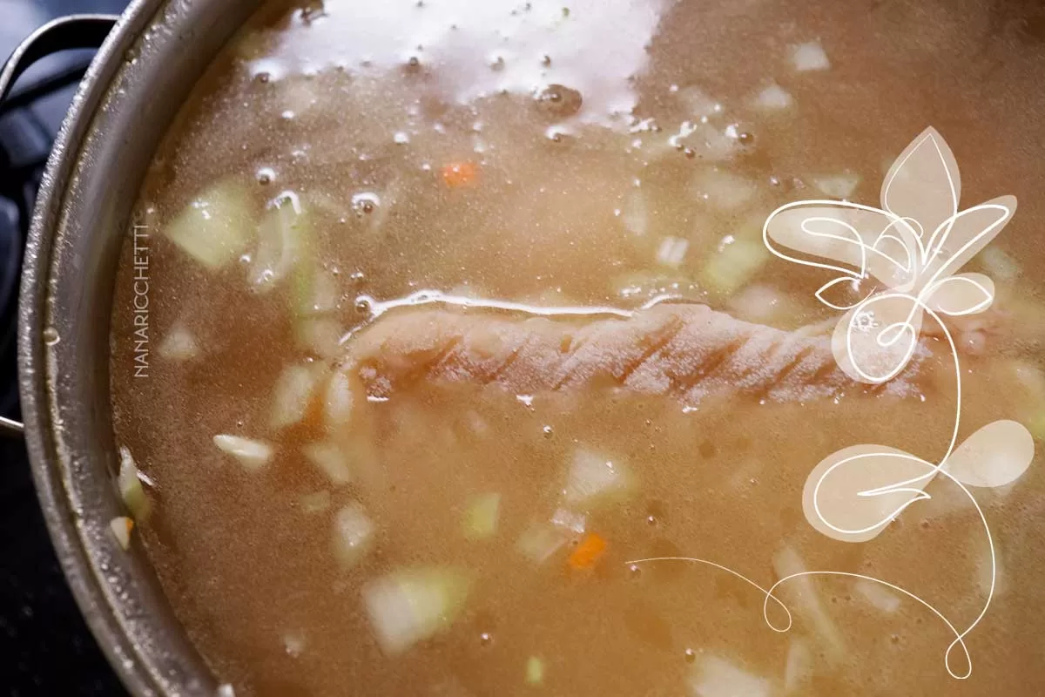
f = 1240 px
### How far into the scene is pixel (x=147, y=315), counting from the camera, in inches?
10.9 in, roughly.

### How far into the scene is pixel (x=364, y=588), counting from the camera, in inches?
10.6 in, roughly.

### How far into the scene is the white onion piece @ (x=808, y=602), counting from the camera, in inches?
10.7 in, roughly.

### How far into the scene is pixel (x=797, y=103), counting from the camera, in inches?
11.4 in, roughly.

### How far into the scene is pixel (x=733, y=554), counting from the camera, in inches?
10.7 in, roughly.

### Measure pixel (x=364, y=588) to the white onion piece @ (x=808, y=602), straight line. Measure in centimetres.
Around 9.7 cm.

